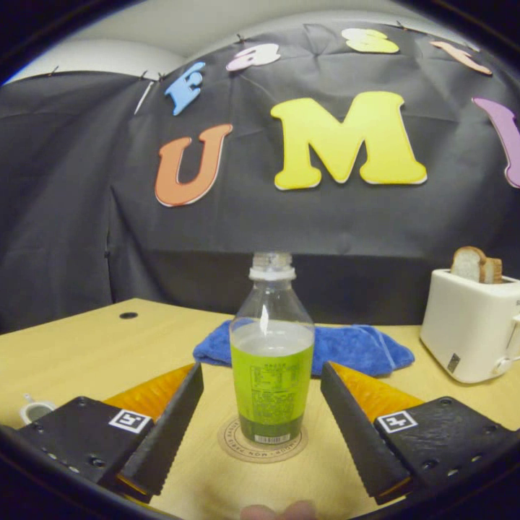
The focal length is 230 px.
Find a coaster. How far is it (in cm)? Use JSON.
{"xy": [232, 439], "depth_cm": 17.7}
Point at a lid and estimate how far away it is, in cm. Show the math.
Location: (271, 268)
Endpoints: (251, 266), (291, 266)
Size in the image = 291 - 251 = 40 px
Actual size ≈ 2.9 cm
Depth = focal length * actual size / size in the image = 230 * 2.9 / 40 = 16.7 cm
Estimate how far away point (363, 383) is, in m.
0.107
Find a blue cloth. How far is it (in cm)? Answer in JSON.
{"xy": [354, 345], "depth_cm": 36.8}
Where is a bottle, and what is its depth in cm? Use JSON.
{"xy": [271, 323], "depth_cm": 14.8}
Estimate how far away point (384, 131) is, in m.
0.388
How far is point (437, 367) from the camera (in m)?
0.268
